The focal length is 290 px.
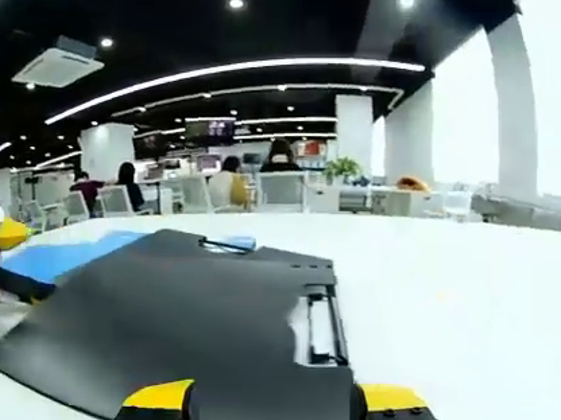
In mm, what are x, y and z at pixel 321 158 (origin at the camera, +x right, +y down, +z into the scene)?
(933, -1197, 6396)

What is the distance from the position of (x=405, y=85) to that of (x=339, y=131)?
6.167ft

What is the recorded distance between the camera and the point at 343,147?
6.254 meters

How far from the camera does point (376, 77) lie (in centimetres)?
514.8

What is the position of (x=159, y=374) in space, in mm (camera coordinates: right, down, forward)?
(-80, 106, 151)

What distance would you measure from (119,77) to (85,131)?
2.153 m

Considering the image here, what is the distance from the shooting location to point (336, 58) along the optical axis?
3.980m

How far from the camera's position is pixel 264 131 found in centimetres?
651.5

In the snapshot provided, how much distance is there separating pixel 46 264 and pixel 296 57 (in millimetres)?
4587

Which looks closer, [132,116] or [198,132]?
[198,132]

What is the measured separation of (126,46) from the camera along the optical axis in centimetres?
310.3

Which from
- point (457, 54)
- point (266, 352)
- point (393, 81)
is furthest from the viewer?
point (393, 81)

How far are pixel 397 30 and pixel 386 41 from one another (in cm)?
36.9

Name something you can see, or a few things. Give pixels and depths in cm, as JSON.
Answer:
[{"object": "black folder", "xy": [174, 342], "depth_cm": 18.8}, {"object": "white tabletop", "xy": [457, 295], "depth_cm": 29.1}, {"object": "blue folder", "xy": [73, 259], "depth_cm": 40.9}, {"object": "metal clip bar", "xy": [321, 329], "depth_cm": 21.4}]

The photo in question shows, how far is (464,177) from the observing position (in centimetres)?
318.4

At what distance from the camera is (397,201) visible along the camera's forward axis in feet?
10.507

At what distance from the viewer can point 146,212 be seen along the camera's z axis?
3128 mm

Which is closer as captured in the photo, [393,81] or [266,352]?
[266,352]
